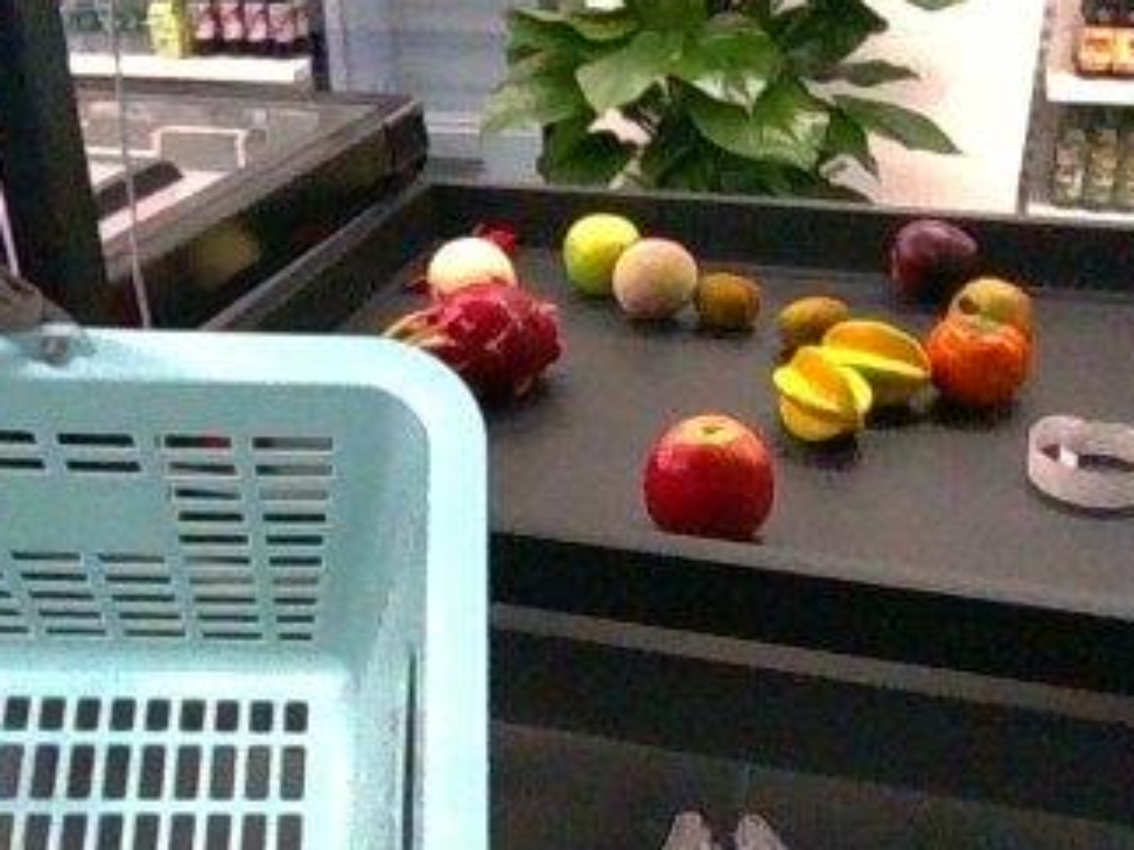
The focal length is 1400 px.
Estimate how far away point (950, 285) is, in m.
1.348
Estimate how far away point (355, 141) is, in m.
1.487
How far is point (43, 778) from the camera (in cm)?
54.2
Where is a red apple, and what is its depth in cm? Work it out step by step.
Pixel: (705, 484)
Endpoints: (645, 477), (771, 477)
Span in pixels = 771 - 645 = 126 px
True span ≈ 8.9 cm
Distance from the camera = focal length · true span / span in pixels = 1400 · 8.9 / 126 = 98.9 cm
